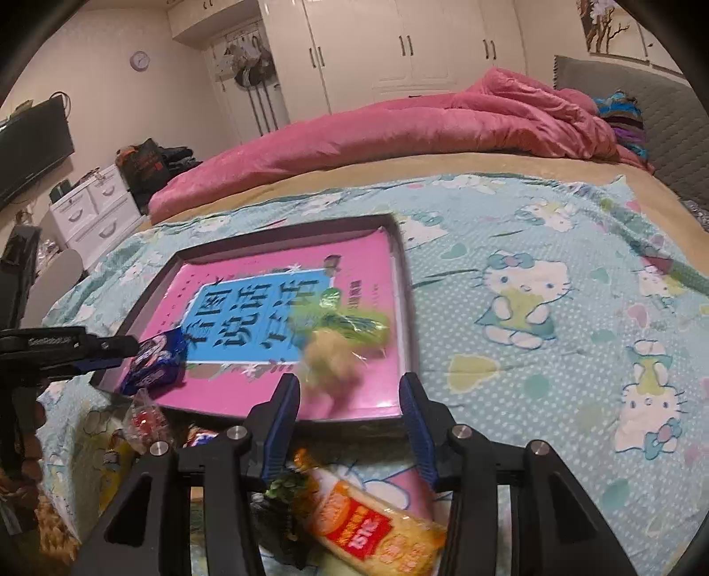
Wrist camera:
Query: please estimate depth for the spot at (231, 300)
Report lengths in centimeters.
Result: 26.5 centimeters
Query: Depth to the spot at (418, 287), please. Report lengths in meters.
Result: 0.235 meters
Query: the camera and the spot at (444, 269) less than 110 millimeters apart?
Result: no
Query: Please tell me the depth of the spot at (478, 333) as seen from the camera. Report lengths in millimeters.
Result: 187 millimeters
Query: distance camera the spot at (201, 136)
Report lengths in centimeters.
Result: 211.5 centimeters
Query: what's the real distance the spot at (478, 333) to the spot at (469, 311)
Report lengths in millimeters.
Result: 22 millimeters
